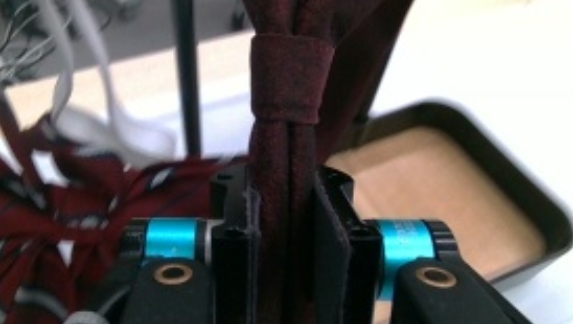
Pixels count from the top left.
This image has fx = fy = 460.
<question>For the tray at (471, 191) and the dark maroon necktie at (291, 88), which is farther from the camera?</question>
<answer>The tray.</answer>
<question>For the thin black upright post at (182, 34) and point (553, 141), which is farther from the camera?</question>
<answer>Point (553, 141).</answer>
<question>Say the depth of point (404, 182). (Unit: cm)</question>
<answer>~24.5cm.</answer>
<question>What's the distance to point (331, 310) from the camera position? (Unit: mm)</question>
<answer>~80mm.</answer>
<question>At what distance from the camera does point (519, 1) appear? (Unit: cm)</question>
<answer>~40.9cm.</answer>
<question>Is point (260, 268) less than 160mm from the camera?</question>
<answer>Yes.</answer>
